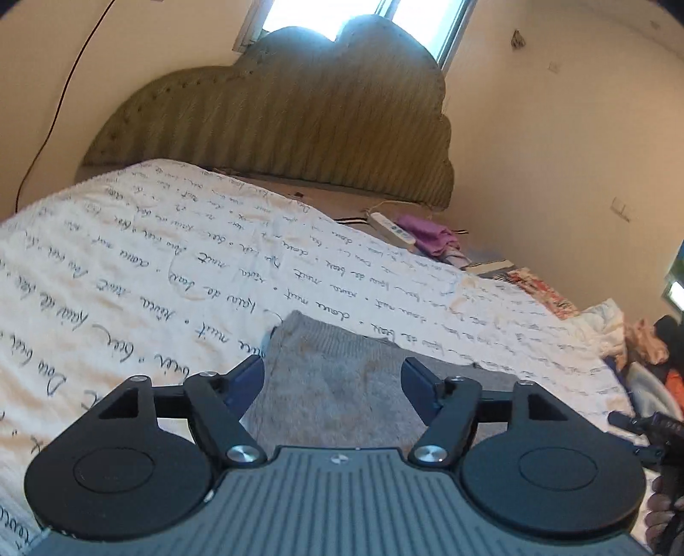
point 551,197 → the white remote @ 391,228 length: 148.4 centimetres.
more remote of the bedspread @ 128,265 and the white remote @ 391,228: The white remote.
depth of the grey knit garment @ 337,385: 30.9 centimetres.
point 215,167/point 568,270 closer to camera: Point 215,167.
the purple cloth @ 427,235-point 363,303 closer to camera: Point 363,303.
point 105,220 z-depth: 36.5 centimetres.
